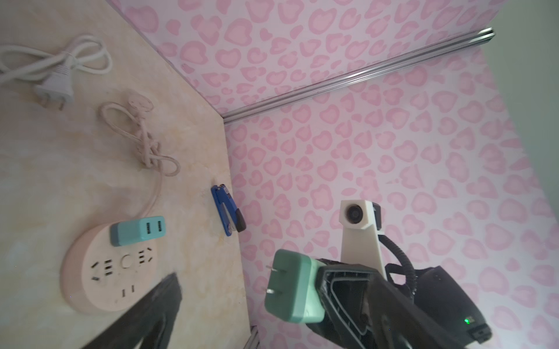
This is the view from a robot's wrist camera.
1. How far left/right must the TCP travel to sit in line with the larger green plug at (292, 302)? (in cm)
right: 1.4 centimeters
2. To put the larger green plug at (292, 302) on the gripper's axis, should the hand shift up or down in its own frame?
down
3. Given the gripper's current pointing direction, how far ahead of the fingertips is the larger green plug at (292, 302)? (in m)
0.019 meters
